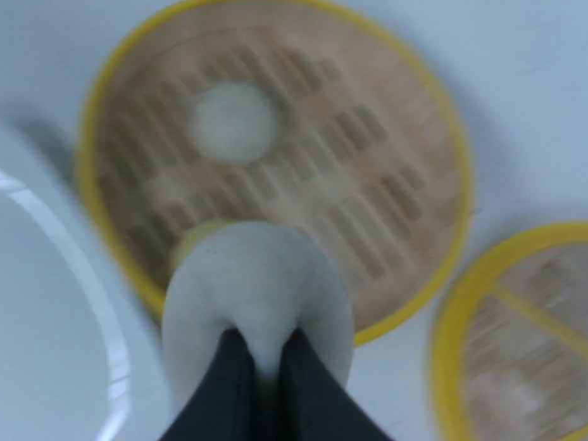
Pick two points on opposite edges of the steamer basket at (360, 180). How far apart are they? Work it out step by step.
Real span ≈ 23.0 cm
Opposite edges: (80, 136), (470, 186)
Span in pixels = sqrt((470 - 80)^2 + (186 - 136)^2) = 393 px
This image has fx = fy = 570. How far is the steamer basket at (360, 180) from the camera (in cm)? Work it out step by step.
Depth = focal length * real span / span in pixels = 570 * 23.0 / 393 = 33.4 cm
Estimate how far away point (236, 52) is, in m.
0.376
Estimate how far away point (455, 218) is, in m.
0.332
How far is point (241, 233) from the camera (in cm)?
13.0
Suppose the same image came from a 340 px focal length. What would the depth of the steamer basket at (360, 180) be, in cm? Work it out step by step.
Depth = focal length * real span / span in pixels = 340 * 23.0 / 393 = 19.9 cm
